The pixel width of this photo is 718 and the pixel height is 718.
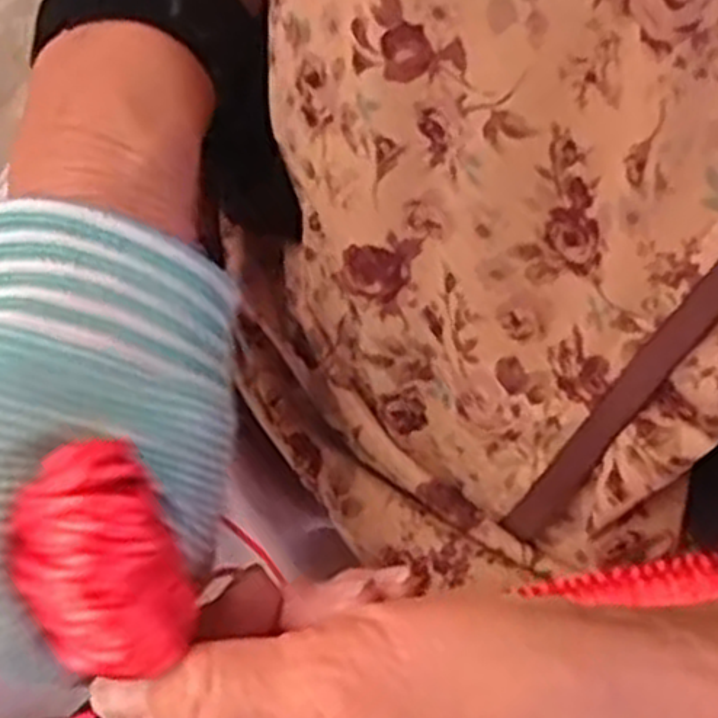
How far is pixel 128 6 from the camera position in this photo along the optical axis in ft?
0.98

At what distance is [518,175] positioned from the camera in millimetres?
248

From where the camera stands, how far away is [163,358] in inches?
10.27

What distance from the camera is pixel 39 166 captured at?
0.29 meters

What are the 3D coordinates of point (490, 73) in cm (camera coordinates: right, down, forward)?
(2.7, -6.0, 23.3)

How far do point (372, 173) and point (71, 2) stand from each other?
0.11 m

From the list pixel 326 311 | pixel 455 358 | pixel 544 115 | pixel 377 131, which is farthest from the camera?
pixel 326 311

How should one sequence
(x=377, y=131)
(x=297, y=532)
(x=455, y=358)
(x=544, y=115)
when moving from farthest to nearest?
(x=297, y=532)
(x=455, y=358)
(x=377, y=131)
(x=544, y=115)

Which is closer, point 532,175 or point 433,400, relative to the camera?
point 532,175

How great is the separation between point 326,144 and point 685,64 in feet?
0.32

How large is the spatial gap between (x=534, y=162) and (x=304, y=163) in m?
0.07

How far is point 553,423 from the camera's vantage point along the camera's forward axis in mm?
291

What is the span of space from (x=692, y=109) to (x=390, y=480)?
0.15m

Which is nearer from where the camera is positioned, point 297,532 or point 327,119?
point 327,119

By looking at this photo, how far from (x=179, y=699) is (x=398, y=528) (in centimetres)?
10.5

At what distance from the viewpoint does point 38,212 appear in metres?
0.27

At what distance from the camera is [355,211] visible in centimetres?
27.9

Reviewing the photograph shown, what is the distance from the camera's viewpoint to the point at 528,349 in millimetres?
281

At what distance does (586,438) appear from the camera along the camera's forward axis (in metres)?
0.29

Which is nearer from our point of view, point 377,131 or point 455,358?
point 377,131

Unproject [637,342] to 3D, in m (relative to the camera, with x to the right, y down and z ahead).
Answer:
(0.063, -0.004, 0.252)

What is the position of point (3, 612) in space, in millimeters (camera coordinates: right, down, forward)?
(-77, 55, 234)

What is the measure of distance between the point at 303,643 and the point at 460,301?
0.308ft
